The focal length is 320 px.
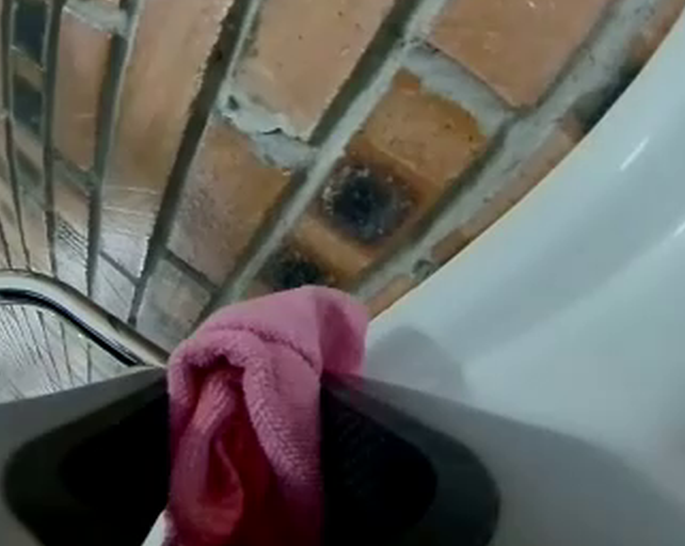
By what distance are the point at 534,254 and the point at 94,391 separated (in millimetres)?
157

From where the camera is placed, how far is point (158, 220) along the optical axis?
0.189m

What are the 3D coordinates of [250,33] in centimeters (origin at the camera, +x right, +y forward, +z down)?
(-3.3, 10.7, -9.9)

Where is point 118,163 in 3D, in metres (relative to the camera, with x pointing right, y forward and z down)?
(-0.142, 0.165, -0.068)

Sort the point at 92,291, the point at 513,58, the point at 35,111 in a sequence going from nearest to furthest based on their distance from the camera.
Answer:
the point at 513,58 → the point at 35,111 → the point at 92,291

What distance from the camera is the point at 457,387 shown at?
6.22 inches

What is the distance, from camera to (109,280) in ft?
0.841

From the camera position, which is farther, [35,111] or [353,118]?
[35,111]

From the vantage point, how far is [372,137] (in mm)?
130

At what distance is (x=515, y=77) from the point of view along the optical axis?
0.104 m

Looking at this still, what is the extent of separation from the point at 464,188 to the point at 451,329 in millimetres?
65

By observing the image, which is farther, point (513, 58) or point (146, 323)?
point (146, 323)

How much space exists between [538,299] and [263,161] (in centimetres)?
13.6

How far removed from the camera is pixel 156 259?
0.704 ft

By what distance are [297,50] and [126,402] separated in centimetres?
13.5

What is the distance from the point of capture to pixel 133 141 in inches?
5.99

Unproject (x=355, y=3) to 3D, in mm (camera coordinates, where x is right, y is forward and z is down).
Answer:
(10, 96, -97)

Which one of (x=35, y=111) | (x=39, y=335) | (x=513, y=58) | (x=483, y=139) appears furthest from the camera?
(x=39, y=335)

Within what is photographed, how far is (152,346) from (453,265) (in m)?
0.170

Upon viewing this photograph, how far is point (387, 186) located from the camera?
0.143m

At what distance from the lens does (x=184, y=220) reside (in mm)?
184

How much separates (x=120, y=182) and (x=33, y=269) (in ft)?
0.981

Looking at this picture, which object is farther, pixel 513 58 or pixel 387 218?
pixel 387 218
